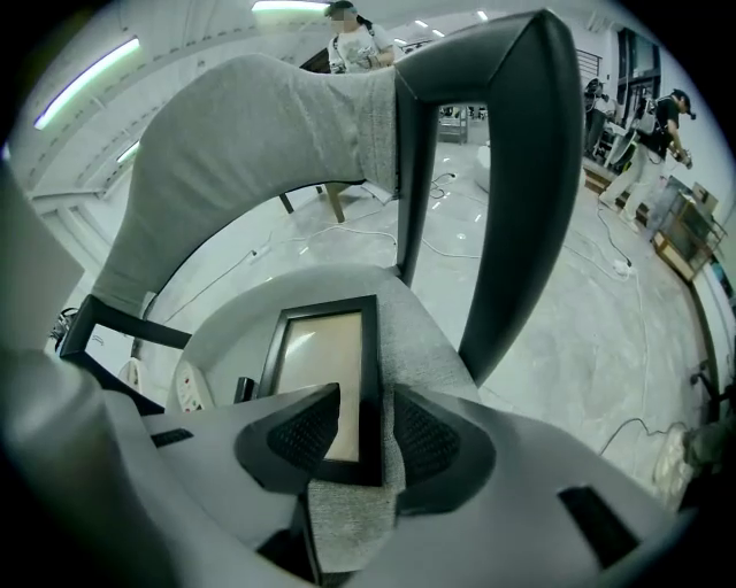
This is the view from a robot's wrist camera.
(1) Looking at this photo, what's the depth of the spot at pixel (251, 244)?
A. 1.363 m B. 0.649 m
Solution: A. 1.363 m
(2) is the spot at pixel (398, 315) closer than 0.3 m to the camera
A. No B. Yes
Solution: B. Yes
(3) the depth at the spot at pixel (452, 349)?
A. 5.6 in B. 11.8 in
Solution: A. 5.6 in
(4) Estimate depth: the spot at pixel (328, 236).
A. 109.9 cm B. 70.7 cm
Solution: A. 109.9 cm
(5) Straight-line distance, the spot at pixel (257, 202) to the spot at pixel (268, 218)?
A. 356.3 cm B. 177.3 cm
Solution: B. 177.3 cm
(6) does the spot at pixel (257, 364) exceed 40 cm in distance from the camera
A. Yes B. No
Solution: B. No
